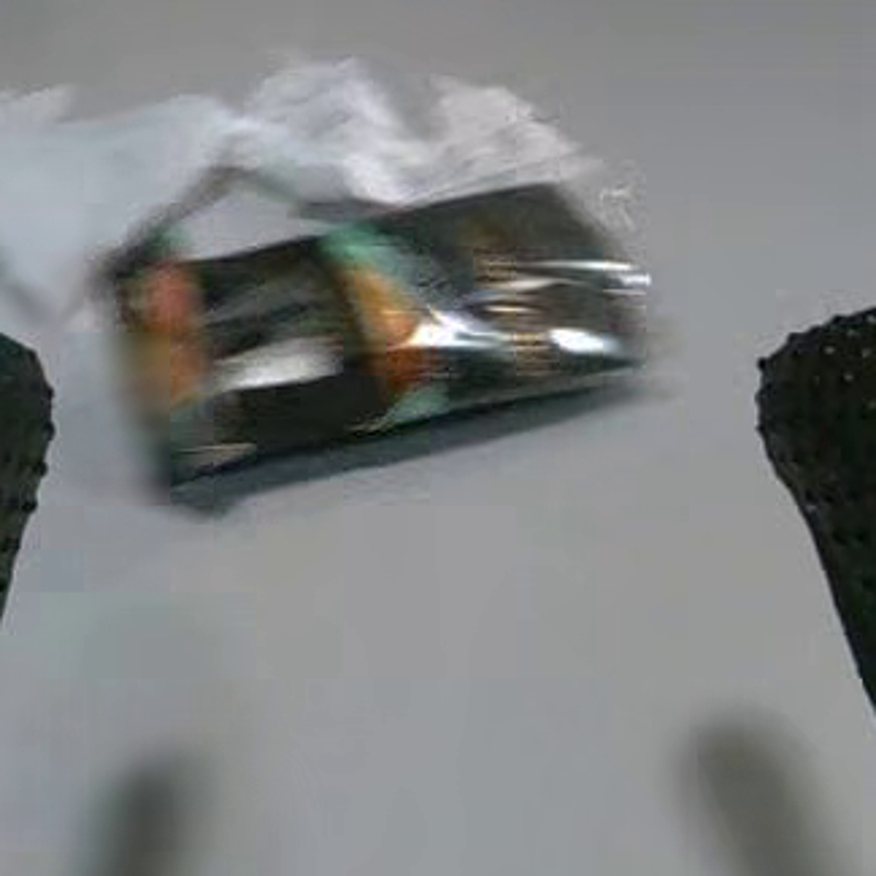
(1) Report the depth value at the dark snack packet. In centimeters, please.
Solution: 20 cm.
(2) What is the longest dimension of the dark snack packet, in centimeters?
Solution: 10 cm.
